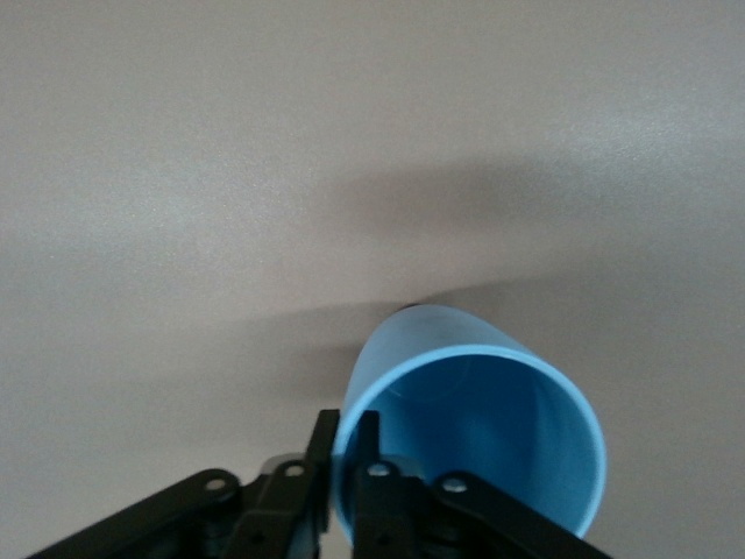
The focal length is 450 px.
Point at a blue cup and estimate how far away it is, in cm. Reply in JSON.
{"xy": [463, 398], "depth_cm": 22.1}
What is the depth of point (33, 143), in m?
0.20
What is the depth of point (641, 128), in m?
0.21
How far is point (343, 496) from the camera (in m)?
0.13
